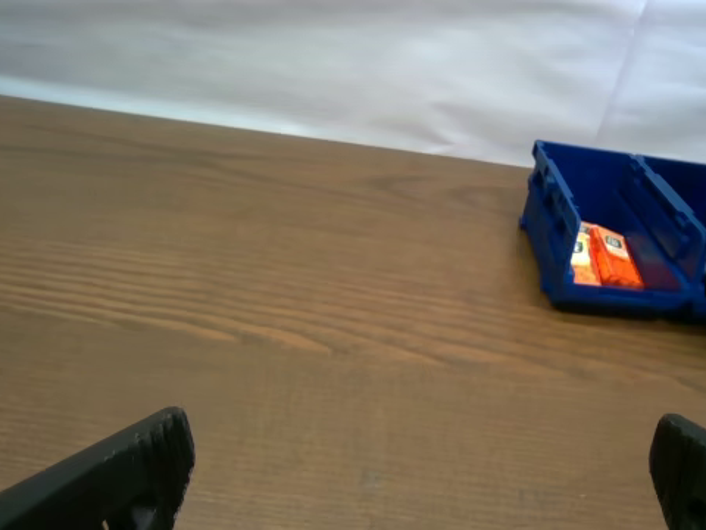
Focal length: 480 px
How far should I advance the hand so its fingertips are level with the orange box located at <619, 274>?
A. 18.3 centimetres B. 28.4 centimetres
B. 28.4 centimetres
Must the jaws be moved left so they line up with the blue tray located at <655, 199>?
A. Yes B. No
B. No
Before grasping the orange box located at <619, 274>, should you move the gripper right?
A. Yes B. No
A. Yes
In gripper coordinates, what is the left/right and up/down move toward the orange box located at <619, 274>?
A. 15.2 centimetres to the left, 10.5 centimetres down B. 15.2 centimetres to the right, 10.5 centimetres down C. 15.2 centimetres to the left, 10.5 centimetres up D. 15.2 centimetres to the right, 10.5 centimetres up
B. 15.2 centimetres to the right, 10.5 centimetres down
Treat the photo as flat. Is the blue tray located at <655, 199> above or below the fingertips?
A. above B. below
A. above
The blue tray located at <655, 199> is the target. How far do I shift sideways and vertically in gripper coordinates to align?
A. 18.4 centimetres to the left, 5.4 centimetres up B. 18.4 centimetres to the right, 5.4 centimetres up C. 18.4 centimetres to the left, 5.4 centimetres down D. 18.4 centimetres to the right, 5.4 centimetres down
D. 18.4 centimetres to the right, 5.4 centimetres down
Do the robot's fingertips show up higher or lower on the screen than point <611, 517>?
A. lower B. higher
B. higher
